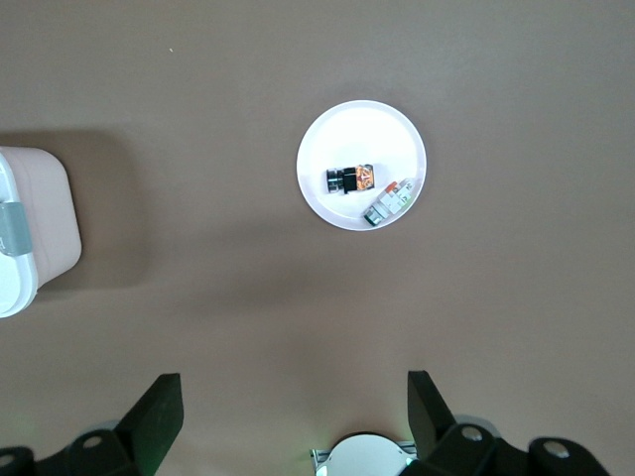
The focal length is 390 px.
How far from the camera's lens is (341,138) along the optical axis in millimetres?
556

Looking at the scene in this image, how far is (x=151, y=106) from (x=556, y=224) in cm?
62.3

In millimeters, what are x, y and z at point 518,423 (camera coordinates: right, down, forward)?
(339, 315, 649)

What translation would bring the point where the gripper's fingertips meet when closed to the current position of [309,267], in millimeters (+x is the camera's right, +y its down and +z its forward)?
(-6, -16, 443)

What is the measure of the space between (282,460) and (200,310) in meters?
0.322

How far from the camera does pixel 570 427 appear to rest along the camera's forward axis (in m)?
0.644

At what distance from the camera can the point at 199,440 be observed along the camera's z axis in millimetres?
704

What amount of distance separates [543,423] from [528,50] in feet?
1.943

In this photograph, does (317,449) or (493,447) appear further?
(317,449)

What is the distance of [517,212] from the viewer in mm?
564

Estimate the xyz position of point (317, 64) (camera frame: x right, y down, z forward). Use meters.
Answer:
(-0.004, -0.244, 0.534)

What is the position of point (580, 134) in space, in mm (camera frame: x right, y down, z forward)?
(365, -147, 531)

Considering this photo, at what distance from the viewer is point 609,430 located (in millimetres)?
640

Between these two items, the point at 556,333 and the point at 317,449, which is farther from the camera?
the point at 317,449

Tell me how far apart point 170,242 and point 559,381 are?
67.3 centimetres

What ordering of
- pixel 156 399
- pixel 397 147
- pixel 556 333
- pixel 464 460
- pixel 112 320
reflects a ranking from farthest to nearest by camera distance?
pixel 112 320 → pixel 556 333 → pixel 397 147 → pixel 156 399 → pixel 464 460

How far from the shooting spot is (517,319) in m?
0.604

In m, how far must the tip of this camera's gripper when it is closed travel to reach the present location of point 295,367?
0.514

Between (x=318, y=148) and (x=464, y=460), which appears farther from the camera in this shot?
(x=318, y=148)

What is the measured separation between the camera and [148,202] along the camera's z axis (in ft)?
1.967

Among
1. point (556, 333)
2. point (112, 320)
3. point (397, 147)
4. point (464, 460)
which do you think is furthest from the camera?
point (112, 320)

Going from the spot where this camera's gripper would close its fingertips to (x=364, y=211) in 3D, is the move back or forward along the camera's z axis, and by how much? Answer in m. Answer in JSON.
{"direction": "forward", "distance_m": 0.414}

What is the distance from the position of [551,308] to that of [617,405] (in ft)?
0.695

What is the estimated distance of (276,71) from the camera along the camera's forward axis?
0.540 meters

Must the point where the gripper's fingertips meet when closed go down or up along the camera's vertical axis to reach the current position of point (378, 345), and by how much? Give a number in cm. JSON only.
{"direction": "down", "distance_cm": 11.5}

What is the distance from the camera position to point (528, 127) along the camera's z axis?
1.751ft

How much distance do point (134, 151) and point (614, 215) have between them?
0.720 m
